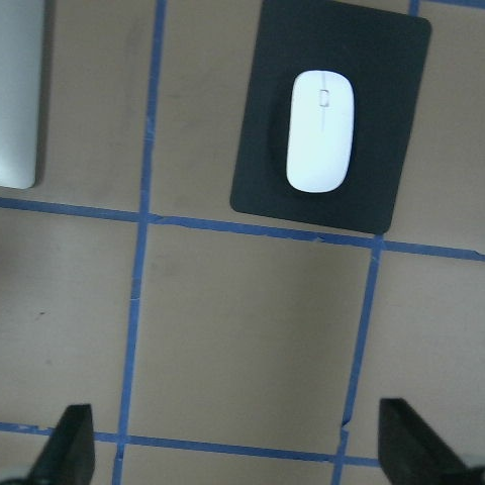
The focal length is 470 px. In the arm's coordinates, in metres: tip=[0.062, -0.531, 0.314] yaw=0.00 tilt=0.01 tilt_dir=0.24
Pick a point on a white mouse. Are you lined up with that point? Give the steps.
White mouse: at (320, 133)
Where the gripper would land: (207, 271)
Offset right in the image ≈ 0.105 m
Offset up in the image ≈ 0.133 m
Image right, in the arm's axes = (cos(yaw), sin(yaw)) = (cos(0.00), sin(0.00)) = (1.000, 0.000)
Image up, in the arm's axes = (-sin(yaw), cos(yaw)) = (0.000, 1.000)
Move = offset right × image right + offset up × image up = 0.105 × (1.000, 0.000) + 0.133 × (0.000, 1.000) = (0.105, 0.133) m
Goal = tip + move = (0.062, -0.531) + (0.105, 0.133) = (0.167, -0.398) m
Distance to move = √(0.105² + 0.133²) = 0.169 m
Lined up (within 0.02 m)? 0.169 ≥ 0.02, so no
